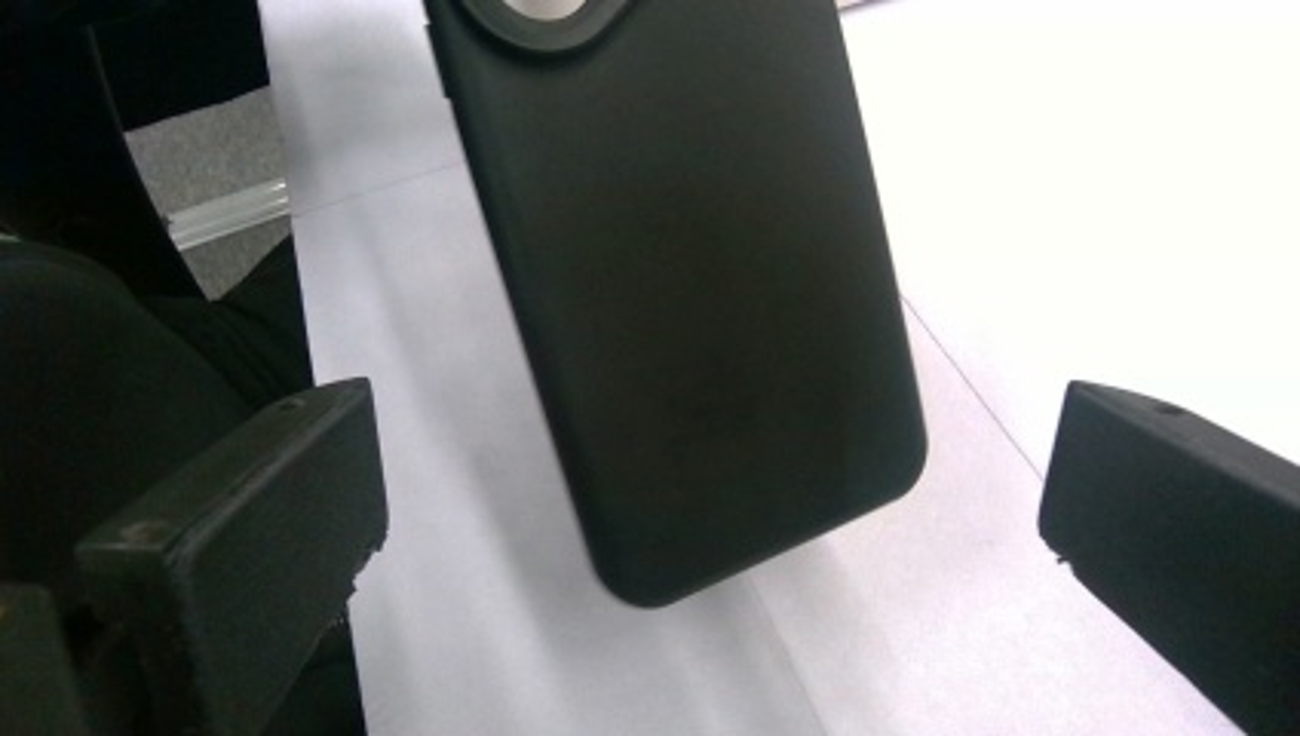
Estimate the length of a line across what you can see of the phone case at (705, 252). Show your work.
Real span ≈ 7.3 cm
Edge pixels: (516, 312), (879, 199)
Apparent span = √((879 - 516)² + (312 - 199)²) = 380 px
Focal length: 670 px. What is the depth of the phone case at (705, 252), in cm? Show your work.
Depth = focal length × real span / apparent span = 670 × 7.3 / 380 = 12.9 cm
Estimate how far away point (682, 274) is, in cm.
12.2
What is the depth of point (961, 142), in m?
0.271
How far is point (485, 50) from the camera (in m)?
0.109
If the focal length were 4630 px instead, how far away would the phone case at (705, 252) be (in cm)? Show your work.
Depth = focal length × real span / apparent span = 4630 × 7.3 / 380 = 88.9 cm
